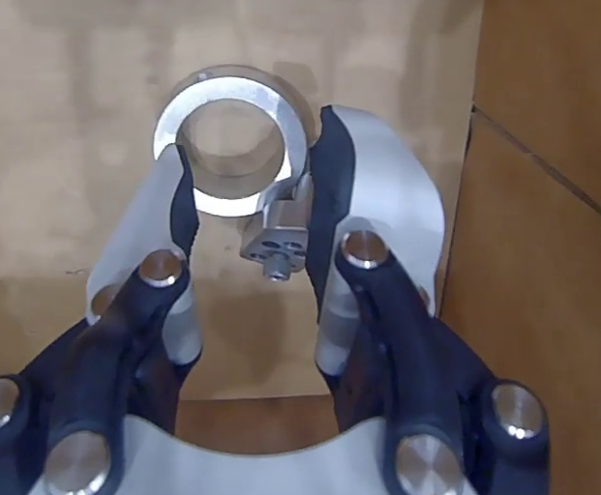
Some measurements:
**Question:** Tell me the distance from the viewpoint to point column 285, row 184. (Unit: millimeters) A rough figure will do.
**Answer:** 158 millimetres

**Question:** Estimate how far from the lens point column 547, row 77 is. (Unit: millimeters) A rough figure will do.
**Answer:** 114 millimetres

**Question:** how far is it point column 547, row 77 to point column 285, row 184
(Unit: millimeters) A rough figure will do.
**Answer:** 85 millimetres

